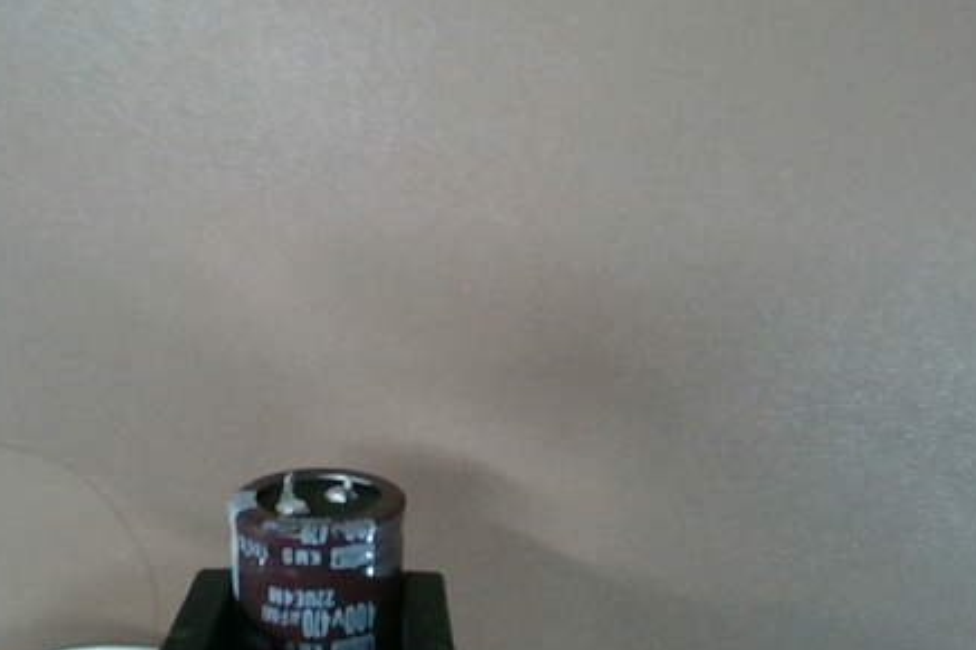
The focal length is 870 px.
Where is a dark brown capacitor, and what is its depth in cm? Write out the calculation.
Pixel: (318, 595)
Endpoints: (237, 626), (400, 626)
Size in the image = 400 - 237 = 163 px
Actual size: about 2.7 cm
Distance = focal length * actual size / size in the image = 870 * 2.7 / 163 = 14.4 cm
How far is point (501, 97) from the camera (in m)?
0.189
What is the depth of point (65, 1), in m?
0.199
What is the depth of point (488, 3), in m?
0.186
